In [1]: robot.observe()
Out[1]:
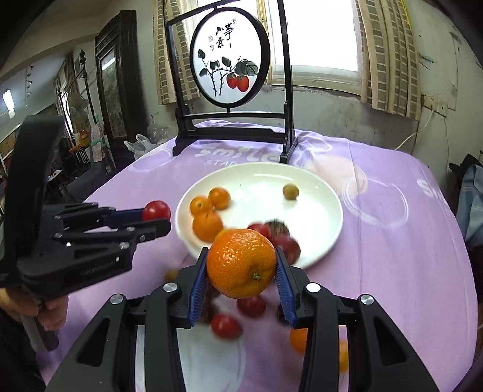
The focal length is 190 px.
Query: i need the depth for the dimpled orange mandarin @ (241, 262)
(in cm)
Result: 9.5 centimetres
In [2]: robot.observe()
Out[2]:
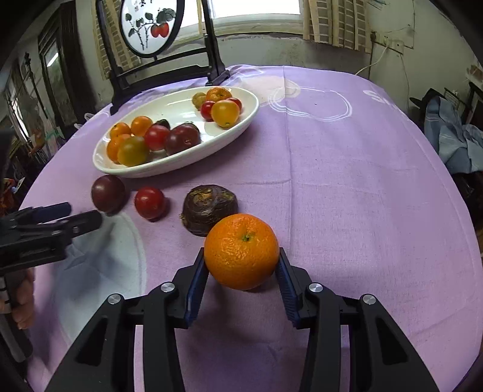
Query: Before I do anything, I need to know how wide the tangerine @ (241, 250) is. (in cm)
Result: 4.4 centimetres
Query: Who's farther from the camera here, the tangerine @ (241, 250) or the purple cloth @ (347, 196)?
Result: the purple cloth
